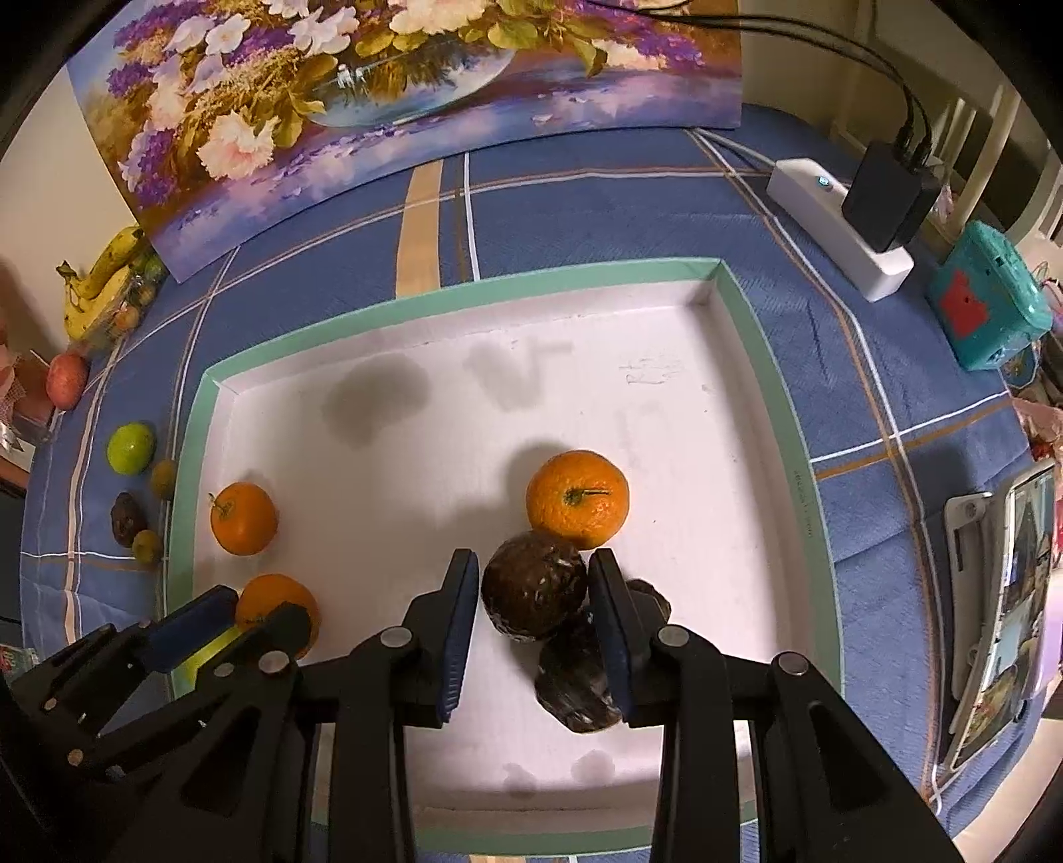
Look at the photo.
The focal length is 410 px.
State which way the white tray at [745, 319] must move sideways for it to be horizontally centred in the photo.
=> left
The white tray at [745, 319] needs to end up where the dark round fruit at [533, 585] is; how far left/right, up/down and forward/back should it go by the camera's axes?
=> left: 9.2 centimetres, down: 9.3 centimetres, back: 4.7 centimetres
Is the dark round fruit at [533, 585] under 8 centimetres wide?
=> yes
